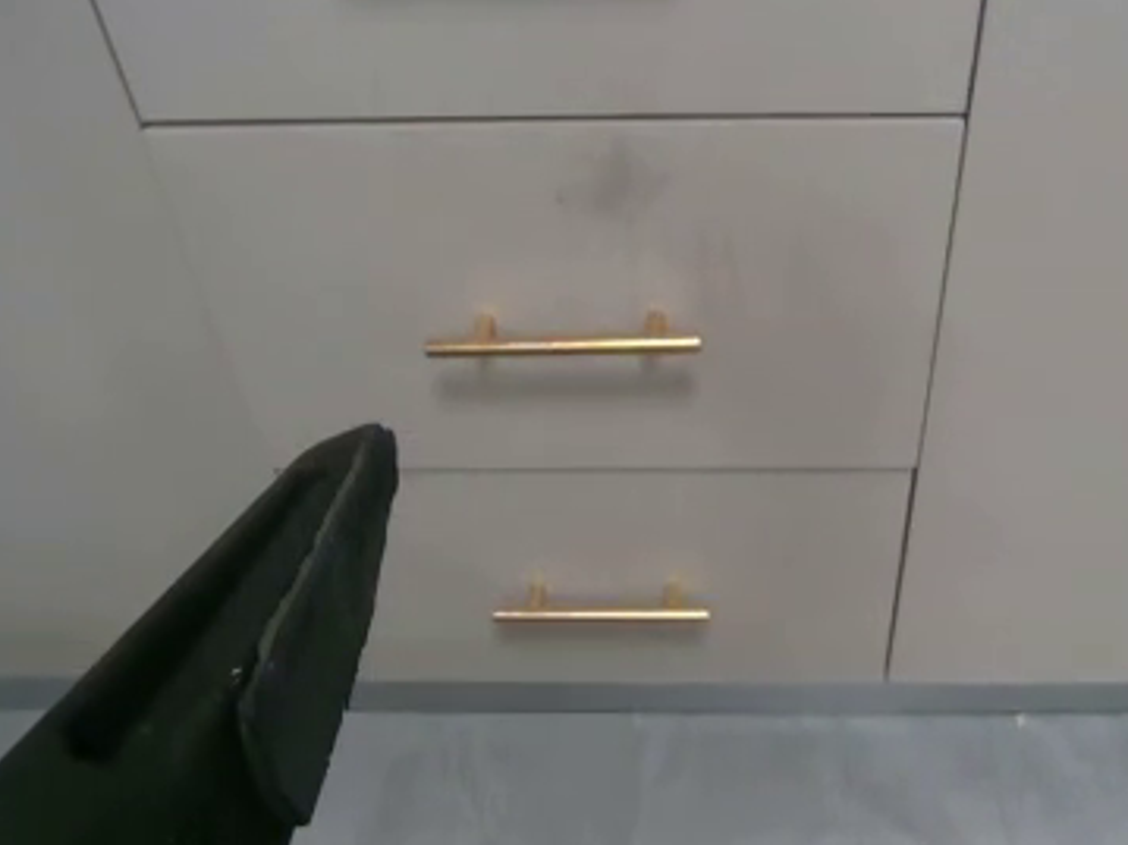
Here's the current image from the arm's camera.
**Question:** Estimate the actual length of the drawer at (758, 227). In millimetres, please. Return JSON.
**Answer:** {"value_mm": 409}

